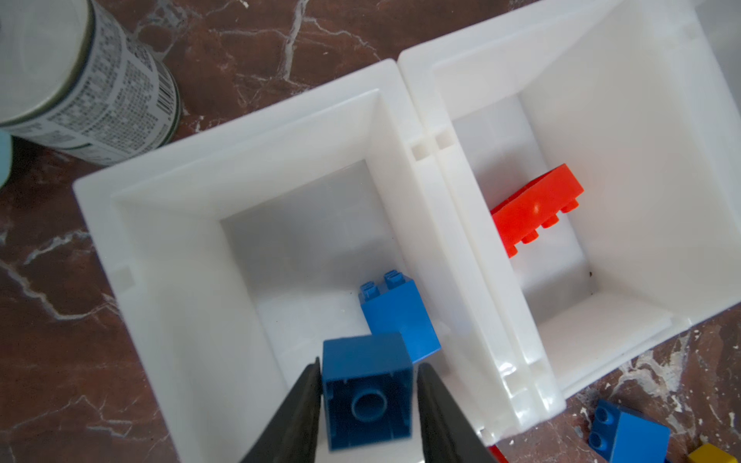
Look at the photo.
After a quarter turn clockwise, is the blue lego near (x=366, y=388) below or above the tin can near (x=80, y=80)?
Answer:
Below
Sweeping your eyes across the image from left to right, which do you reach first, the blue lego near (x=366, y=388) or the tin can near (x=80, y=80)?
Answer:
The tin can
